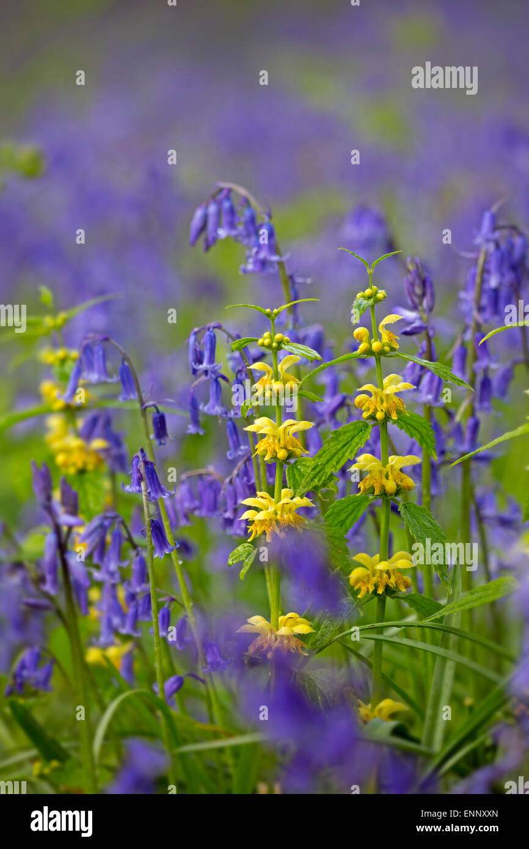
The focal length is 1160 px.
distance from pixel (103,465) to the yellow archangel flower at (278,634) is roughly 12.5 cm
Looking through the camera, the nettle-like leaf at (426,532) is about 32.0 cm away.
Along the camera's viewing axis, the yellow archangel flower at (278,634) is 32.5 cm out.
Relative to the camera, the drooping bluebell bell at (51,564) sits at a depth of 39.0 cm.
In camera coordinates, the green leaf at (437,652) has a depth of 31.7 cm.
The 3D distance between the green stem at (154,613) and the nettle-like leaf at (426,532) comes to 8.6 cm.
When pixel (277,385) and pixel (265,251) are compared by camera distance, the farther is pixel (265,251).
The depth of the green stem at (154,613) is 34.8 cm.
